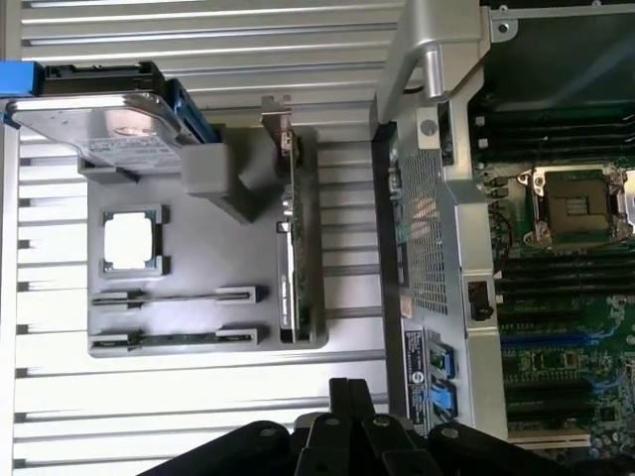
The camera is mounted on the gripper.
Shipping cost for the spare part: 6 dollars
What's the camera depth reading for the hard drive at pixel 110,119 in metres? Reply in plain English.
Relative to the camera, the hard drive at pixel 110,119 sits at a depth of 0.239 m.
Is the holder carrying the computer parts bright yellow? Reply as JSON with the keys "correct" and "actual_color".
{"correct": false, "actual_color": "grey"}
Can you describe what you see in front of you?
I see a grey holder with computer parts in it, including a hard drive, a processor, memory sticks and an upright circuit card, sitting on a ribbed metallic surface. To the right is an open computer case with a green motherboard inside. A black gripper is visible at the bottom edge.
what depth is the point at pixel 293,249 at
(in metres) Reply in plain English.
The distance from the camera to the point at pixel 293,249 is 0.286 m.
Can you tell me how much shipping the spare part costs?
Shipping the spare part costs 6 dollars.
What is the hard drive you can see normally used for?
A hard drive is normally used to store a computer's data and files.
